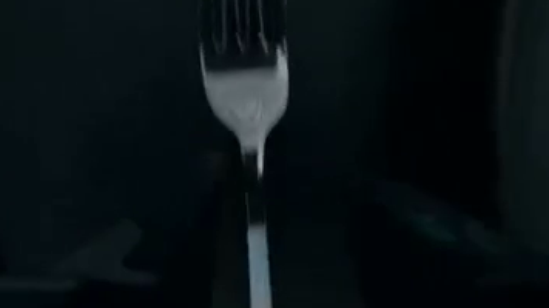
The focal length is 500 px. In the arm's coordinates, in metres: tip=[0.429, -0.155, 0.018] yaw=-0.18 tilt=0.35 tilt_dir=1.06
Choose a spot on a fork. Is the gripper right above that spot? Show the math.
Fork: pixel (242, 3)
Going straight down, the gripper lands at: (268, 161)
Offset right in the picture ≈ -0.008 m
Offset up in the picture ≈ 0.041 m
Picture right, in the arm's axes = (cos(yaw), sin(yaw)) = (cos(-0.18), sin(-0.18)) = (0.984, -0.179)
Picture up, in the arm's axes = (-sin(yaw), cos(yaw)) = (0.179, 0.984)
Move = offset right * picture right + offset up * picture up = -0.008 * (0.984, -0.179) + 0.041 * (0.179, 0.984) = (-0.001, 0.042) m
Target = tip + move = (0.429, -0.155) + (-0.001, 0.042) = (0.428, -0.113) m
Distance to move = sqrt((-0.001)^2 + 0.042^2) = 0.042 m
Lined up (within 0.02 m)? 0.042 >= 0.02, so no
